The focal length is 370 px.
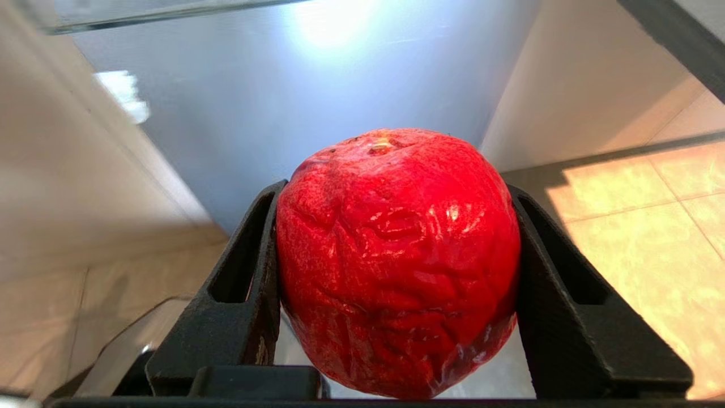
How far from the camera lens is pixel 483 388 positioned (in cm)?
88.7

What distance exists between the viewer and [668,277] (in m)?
1.01

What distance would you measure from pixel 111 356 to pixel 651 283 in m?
1.36

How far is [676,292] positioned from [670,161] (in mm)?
455

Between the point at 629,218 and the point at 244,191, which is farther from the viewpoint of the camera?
the point at 629,218

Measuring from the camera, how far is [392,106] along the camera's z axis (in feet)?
2.01

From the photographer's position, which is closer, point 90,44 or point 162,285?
point 90,44

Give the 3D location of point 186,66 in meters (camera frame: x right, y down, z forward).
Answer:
(-0.222, -0.176, 0.465)

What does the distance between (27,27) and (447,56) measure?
1.821ft

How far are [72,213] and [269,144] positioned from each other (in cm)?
51.1

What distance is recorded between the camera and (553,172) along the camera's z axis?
3.868ft

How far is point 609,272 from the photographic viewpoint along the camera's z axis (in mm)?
1027

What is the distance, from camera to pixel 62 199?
0.75 meters

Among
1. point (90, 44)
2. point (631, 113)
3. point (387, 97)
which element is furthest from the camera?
point (631, 113)

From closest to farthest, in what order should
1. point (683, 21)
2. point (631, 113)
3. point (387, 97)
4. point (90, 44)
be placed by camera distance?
point (683, 21), point (90, 44), point (387, 97), point (631, 113)

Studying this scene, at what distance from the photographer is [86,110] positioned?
1.909ft

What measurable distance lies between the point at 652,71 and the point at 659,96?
137 millimetres

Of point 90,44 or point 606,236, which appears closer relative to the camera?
point 90,44

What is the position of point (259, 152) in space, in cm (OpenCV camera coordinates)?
(-17.7, -9.1, 63.5)

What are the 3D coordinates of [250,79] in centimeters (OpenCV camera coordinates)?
(-15.3, -17.2, 50.3)

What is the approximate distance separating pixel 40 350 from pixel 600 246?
1552 millimetres

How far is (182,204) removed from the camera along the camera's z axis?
854 millimetres

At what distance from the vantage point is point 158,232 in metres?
0.94
